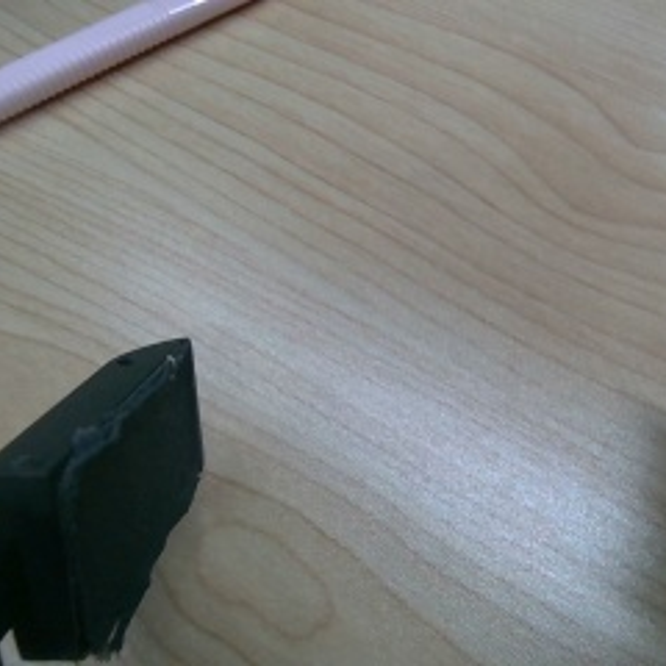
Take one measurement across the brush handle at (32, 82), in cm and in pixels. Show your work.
True span ~ 1.1 cm
Edges: (21, 59), (41, 102)
Apparent span = sqrt((41 - 21)**2 + (102 - 59)**2) = 47 px
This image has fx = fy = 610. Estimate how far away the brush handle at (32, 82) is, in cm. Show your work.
Distance = focal length * true span / apparent span = 610 * 1.1 / 47 = 14.3 cm
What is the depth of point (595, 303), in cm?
12.0
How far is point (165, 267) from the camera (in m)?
0.13
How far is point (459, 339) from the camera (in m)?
0.12
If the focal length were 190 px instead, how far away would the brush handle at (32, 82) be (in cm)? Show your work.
Distance = focal length * true span / apparent span = 190 * 1.1 / 47 = 4.4 cm
